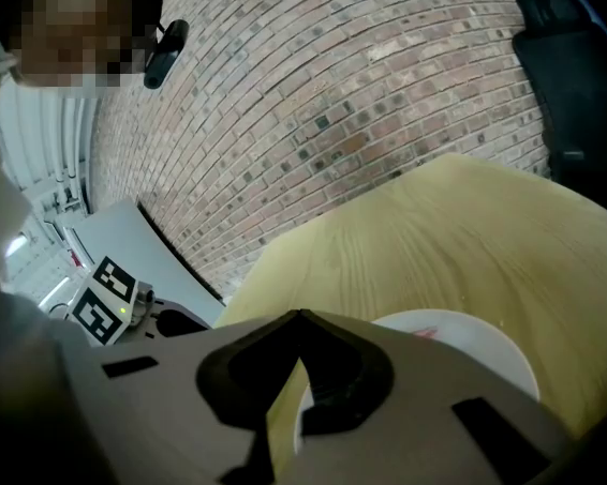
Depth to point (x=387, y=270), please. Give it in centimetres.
17.8 cm from the camera.
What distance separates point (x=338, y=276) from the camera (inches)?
Close to 8.8 in.
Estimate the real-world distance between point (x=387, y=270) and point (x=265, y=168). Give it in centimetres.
That's roughly 61.4 cm.
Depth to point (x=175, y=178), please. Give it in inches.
It's 29.1 in away.
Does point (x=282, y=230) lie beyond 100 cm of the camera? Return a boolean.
false
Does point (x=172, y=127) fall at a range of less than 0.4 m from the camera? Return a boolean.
false
